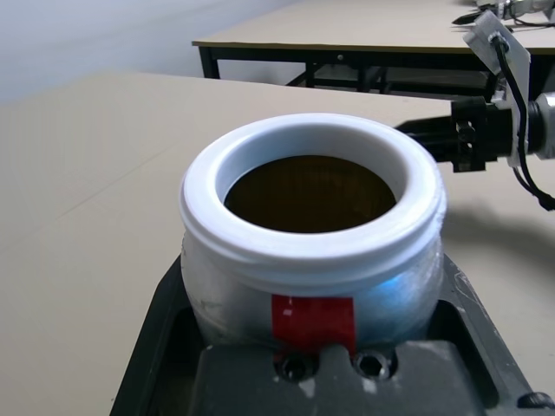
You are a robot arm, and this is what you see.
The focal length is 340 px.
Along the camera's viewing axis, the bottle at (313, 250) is 5.7 centimetres out.
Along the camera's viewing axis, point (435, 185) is 6.7 centimetres out.
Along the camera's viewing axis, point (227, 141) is 8.2 centimetres out.
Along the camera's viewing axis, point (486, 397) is 6.5 centimetres out.
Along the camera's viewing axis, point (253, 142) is 8.3 centimetres out.
